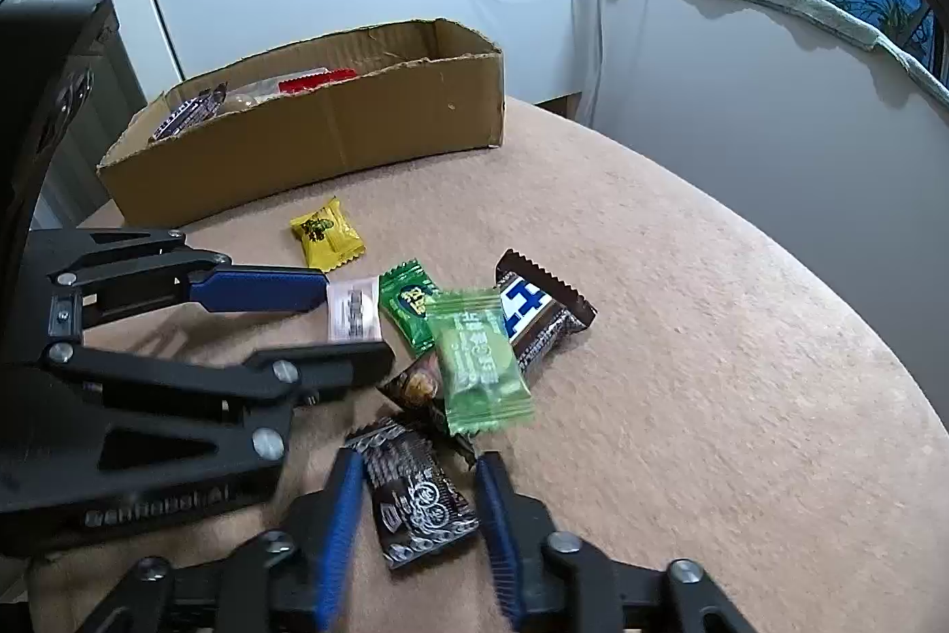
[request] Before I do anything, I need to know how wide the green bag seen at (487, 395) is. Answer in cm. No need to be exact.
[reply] 2 centimeters
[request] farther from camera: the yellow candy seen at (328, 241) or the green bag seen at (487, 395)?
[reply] the yellow candy
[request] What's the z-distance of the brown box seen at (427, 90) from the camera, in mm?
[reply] 197 millimeters
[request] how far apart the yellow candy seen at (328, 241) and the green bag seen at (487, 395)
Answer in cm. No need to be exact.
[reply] 12 centimeters
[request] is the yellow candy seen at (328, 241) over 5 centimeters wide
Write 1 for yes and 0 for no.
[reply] 0
